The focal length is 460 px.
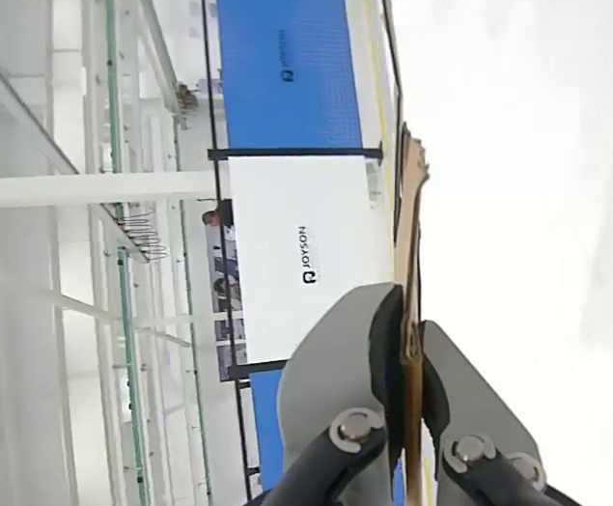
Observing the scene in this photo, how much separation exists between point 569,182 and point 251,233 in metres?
2.917

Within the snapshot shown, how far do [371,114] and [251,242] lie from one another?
1.255m

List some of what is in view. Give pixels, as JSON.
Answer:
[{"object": "cardboard", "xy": [413, 262]}]

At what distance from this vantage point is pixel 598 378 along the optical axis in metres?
0.271

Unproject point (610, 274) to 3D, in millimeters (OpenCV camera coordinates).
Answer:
(189, 10, 261)

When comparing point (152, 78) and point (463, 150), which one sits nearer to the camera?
point (463, 150)

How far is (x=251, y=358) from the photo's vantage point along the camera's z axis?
9.786ft

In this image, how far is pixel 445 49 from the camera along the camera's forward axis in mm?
520

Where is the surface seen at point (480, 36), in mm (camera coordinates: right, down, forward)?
(160, -202, 436)

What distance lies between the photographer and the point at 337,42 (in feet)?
11.604

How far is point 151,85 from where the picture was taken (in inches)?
250.19

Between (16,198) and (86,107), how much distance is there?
296.0cm

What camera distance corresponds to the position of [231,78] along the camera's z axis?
341.1 cm

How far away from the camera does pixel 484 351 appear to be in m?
0.447

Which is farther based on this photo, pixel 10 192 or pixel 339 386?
pixel 10 192

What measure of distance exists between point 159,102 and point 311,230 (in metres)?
3.904

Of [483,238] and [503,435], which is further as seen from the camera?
[483,238]

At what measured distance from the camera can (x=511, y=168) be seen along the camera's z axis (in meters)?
0.387
